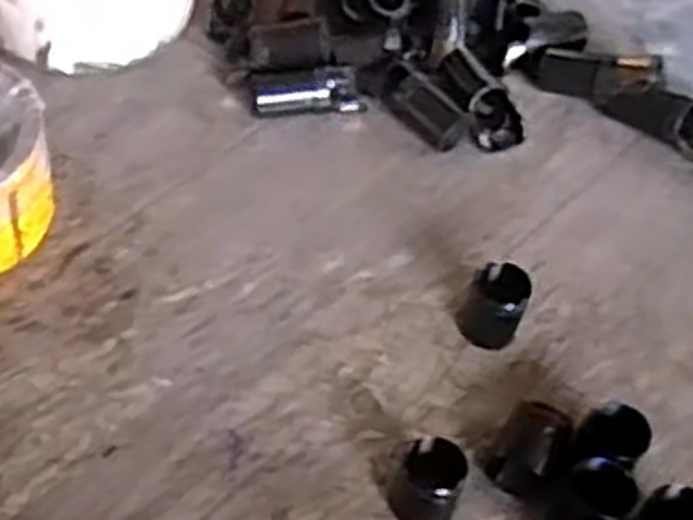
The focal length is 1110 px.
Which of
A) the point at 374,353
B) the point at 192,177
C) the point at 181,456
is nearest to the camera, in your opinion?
the point at 181,456

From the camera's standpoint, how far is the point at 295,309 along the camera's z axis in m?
0.44

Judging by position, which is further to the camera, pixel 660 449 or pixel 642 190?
pixel 642 190

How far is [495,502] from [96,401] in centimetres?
15.1

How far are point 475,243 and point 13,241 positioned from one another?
7.58 inches

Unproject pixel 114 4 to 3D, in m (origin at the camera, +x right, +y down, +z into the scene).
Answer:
(-0.105, -0.115, 0.499)

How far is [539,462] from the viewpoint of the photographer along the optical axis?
0.39m

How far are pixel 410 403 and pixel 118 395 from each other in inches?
4.36

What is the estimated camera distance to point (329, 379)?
0.43 m

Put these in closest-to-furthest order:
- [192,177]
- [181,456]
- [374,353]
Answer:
[181,456], [374,353], [192,177]

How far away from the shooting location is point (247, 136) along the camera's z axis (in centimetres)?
50.4

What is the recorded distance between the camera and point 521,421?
1.326ft

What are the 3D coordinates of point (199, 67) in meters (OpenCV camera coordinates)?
(-0.070, -0.092, 0.531)

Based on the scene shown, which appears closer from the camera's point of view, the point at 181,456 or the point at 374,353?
the point at 181,456

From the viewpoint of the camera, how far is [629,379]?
44.2 cm

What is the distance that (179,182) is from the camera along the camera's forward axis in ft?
1.58

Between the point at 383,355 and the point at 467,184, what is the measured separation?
10.2 centimetres

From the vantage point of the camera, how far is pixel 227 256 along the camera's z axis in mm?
458

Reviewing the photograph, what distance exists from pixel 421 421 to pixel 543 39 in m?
0.21

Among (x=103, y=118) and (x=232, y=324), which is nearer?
(x=232, y=324)

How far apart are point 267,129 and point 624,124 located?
0.539 feet

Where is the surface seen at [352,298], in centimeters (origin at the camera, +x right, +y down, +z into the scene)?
(0.2, 1.6, 45.1)

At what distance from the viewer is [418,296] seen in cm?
45.6
